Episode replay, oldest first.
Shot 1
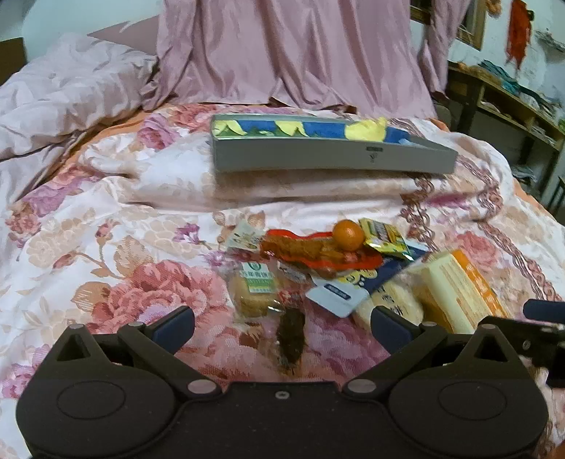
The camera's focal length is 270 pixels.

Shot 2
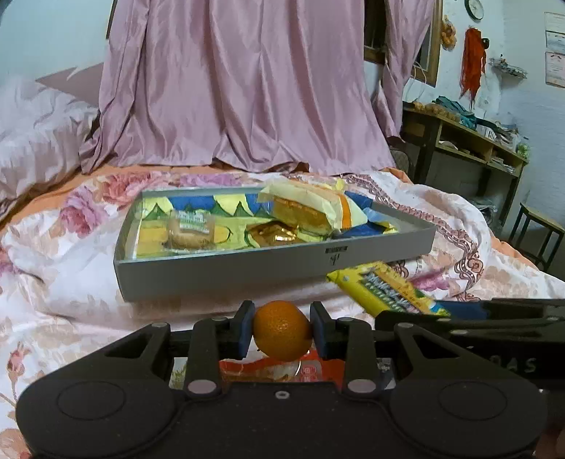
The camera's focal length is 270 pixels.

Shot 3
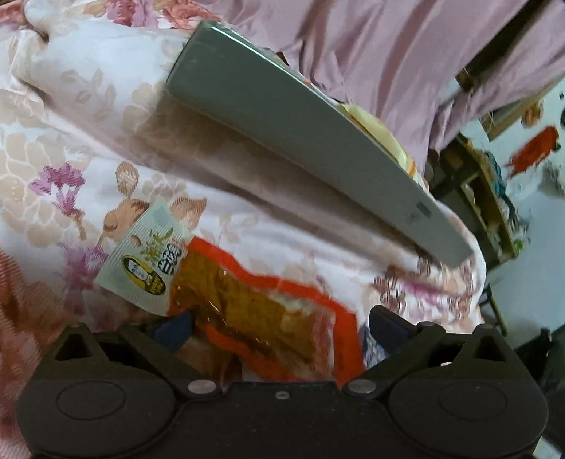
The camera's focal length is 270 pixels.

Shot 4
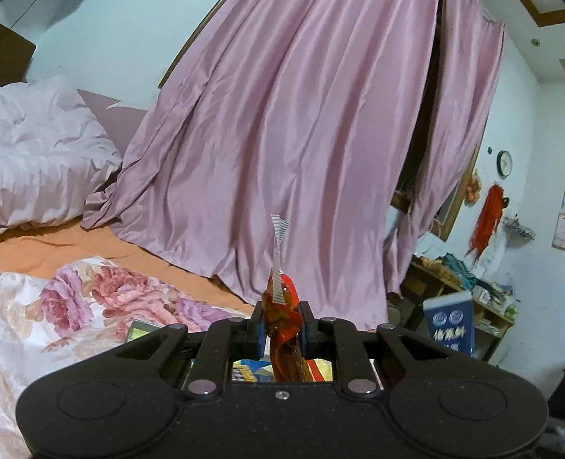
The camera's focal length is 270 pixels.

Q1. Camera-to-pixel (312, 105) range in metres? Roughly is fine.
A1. Estimated at 0.93 meters.

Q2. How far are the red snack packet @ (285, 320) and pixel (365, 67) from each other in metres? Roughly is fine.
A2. Roughly 1.17 meters.

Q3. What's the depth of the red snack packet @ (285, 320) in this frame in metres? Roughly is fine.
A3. Somewhere near 0.12 meters.

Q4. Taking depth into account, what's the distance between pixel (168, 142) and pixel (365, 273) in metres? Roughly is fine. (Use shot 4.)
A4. Somewhere around 0.88 meters.

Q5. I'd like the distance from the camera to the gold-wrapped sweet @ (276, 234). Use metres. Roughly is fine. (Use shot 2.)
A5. Roughly 0.32 meters.

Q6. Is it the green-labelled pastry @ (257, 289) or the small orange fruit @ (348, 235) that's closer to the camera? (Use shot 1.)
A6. The green-labelled pastry is nearer the lens.

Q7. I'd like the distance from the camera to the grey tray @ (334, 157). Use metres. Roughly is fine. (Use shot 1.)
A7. 0.30 meters or so.

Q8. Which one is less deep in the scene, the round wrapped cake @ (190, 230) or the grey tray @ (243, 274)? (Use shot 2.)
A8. I'd say the grey tray.

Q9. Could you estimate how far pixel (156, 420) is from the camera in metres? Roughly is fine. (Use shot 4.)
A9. It's roughly 0.04 meters from the lens.

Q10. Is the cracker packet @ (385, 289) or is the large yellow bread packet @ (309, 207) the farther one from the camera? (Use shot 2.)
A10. Looks like the large yellow bread packet.

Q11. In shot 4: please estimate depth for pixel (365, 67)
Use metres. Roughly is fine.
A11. 0.97 meters or so.

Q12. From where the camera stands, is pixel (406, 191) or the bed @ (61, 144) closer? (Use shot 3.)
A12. Going with the bed @ (61, 144).

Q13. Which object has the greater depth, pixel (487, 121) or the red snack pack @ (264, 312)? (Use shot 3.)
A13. Pixel (487, 121), I'd say.

